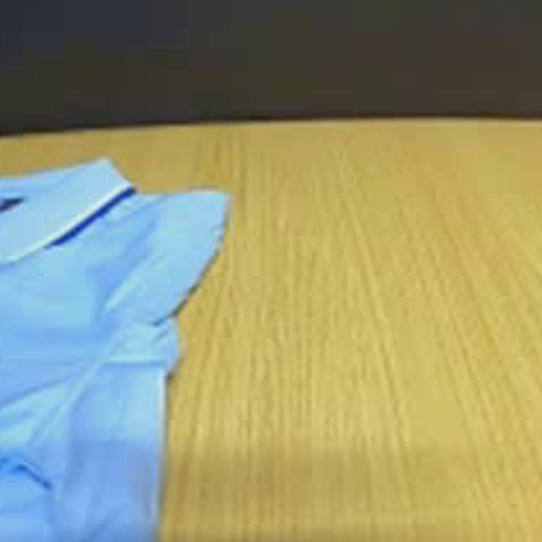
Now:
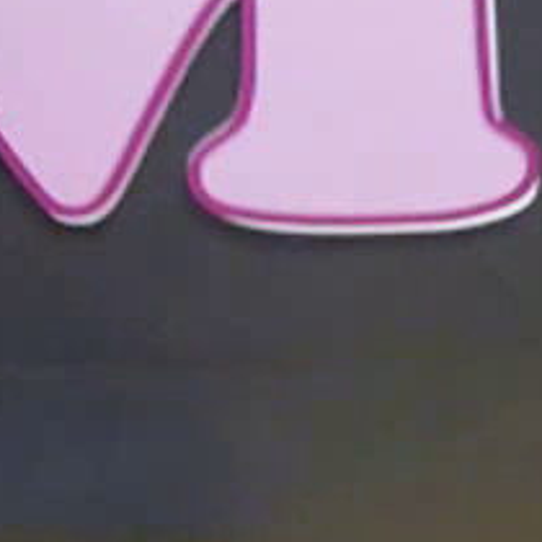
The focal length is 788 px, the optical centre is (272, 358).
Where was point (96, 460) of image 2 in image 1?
out of view
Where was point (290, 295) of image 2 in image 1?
out of view
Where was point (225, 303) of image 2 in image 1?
out of view
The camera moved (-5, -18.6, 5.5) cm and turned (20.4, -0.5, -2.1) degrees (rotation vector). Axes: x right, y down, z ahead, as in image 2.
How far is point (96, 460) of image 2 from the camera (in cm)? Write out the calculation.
Match in image 1: out of view, so can't triangulate
Depth by eye ≈ 42.7 cm
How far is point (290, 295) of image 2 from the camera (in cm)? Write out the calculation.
Match in image 1: out of view, so can't triangulate
Depth by eye ≈ 36.9 cm
